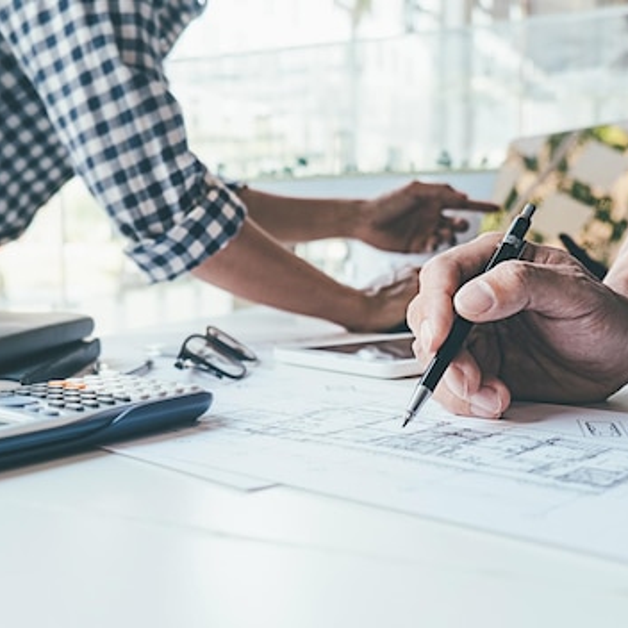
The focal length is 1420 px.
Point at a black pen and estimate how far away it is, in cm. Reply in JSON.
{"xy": [461, 322], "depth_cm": 72.3}
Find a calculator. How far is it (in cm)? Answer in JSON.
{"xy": [15, 423], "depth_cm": 64.8}
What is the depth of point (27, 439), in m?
0.646
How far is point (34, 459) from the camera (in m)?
0.657
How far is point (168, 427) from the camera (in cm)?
71.5
